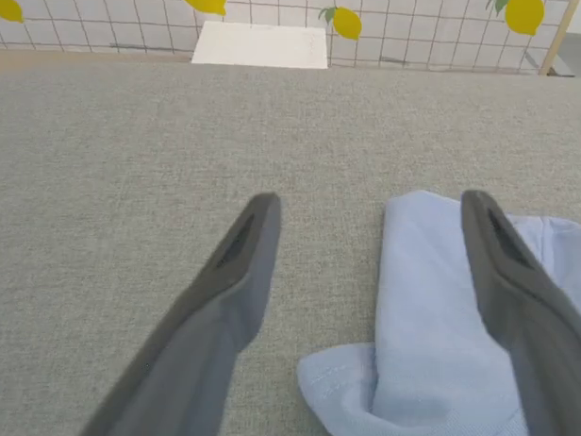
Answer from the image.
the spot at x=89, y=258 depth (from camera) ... 241mm
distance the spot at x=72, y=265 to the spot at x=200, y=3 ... 646mm
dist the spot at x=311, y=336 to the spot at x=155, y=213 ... 108mm
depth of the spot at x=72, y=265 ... 239mm
